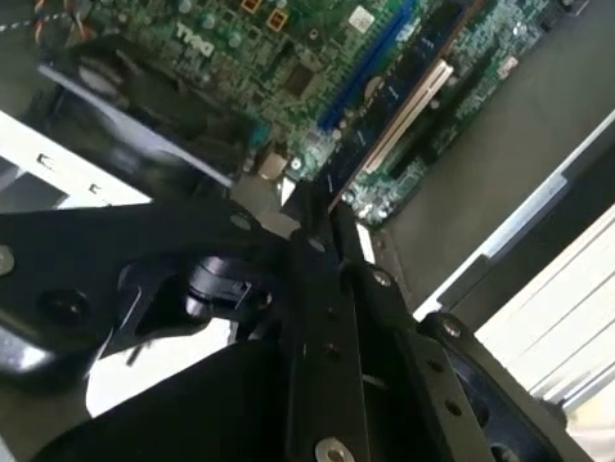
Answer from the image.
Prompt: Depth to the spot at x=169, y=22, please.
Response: 32.1 centimeters.

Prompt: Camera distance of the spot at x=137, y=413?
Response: 6.5 centimeters.

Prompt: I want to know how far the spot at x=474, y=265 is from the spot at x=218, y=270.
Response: 15.3 centimeters.

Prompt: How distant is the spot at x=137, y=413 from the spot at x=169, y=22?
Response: 30.8 centimeters.

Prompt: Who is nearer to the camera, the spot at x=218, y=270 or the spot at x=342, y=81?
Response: The spot at x=218, y=270.

